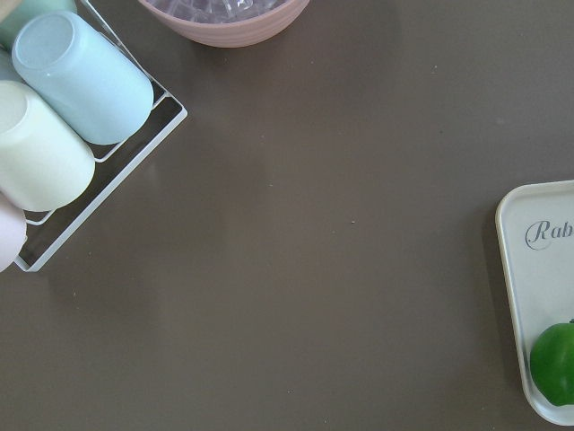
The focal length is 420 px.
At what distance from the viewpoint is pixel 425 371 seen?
393 millimetres

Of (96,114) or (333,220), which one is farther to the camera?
(333,220)

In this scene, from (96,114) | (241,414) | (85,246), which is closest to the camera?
(96,114)

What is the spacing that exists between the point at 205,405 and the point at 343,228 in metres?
0.214

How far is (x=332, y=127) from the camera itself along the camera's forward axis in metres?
0.427

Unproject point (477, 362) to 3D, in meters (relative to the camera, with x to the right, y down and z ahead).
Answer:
(0.179, 0.136, 0.392)

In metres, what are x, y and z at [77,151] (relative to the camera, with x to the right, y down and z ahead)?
(-0.163, -0.052, 0.323)

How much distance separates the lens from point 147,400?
399 millimetres

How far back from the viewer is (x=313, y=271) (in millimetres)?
409

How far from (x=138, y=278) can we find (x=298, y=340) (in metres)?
0.169

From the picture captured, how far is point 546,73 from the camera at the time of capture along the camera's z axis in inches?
16.80

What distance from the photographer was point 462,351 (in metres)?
0.394

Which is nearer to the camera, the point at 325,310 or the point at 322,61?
the point at 325,310

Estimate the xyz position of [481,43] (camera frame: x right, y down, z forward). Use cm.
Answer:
(20.2, -18.1, 43.3)

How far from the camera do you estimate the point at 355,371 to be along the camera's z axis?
0.395 meters

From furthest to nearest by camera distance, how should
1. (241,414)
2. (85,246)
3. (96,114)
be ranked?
(85,246)
(241,414)
(96,114)

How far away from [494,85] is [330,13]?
0.186 meters

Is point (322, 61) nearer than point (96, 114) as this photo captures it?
No

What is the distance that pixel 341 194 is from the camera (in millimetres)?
418

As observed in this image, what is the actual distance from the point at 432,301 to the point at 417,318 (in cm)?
2.2

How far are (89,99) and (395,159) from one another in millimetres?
280

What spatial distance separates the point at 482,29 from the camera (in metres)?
0.435

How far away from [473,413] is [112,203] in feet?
1.326
